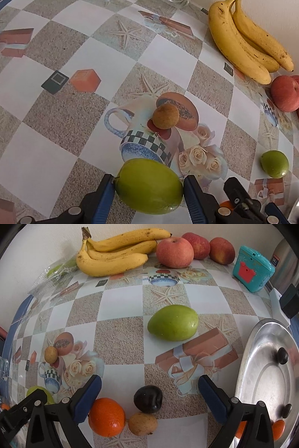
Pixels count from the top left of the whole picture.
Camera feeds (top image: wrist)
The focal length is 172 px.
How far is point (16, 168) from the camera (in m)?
0.12
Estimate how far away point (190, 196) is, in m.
0.10
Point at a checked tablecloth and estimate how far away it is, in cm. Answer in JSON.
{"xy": [33, 173], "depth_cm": 12.0}
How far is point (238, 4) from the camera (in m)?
0.20
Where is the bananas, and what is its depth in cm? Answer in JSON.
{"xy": [245, 45], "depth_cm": 23.8}
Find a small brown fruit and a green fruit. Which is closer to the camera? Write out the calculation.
Small brown fruit: at (166, 116), depth: about 15.5 cm
Green fruit: at (149, 186), depth: about 10.4 cm
Compare the depths: 10.4 < 15.5
Closer: green fruit
